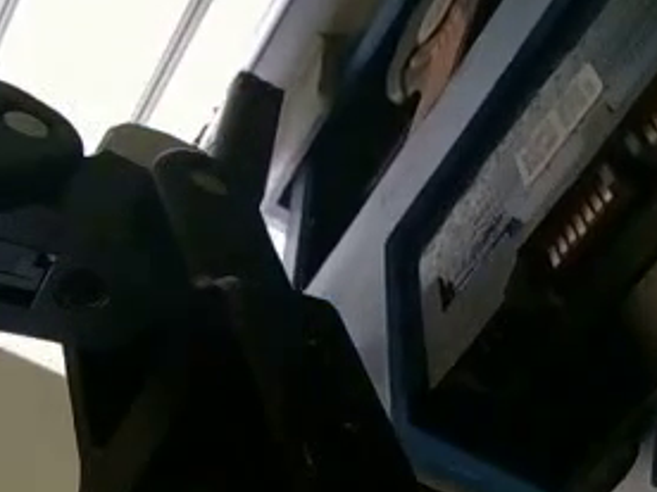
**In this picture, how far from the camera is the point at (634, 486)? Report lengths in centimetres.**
10.6 centimetres

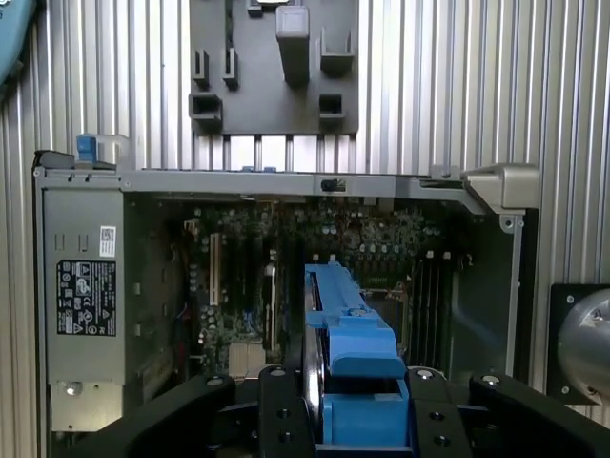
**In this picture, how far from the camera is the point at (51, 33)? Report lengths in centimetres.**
46.3 centimetres

